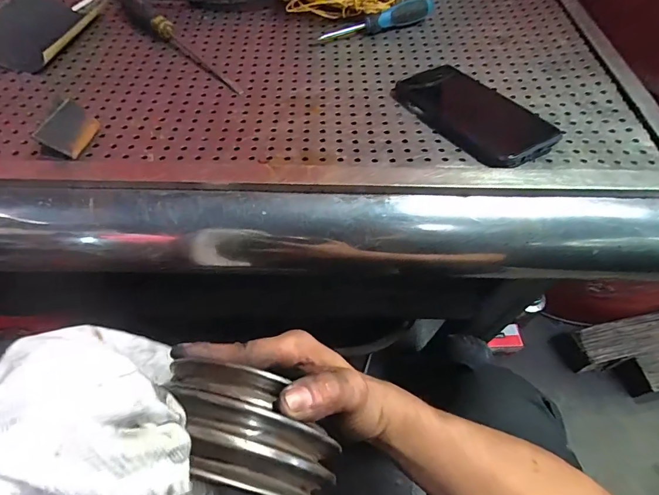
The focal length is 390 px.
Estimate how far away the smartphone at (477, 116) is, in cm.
40.7
